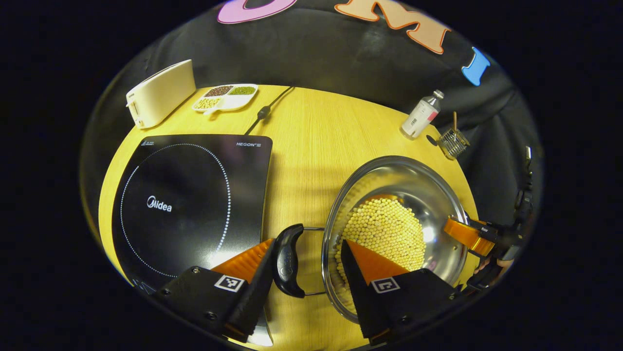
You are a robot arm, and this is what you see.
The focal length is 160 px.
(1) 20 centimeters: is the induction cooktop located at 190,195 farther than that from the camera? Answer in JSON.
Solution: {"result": false}
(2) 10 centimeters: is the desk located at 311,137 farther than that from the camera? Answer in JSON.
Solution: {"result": true}
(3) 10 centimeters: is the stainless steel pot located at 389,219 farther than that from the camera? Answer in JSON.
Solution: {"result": true}
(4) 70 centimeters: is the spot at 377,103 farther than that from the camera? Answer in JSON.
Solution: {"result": false}
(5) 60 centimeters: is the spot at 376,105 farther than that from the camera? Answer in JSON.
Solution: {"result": false}
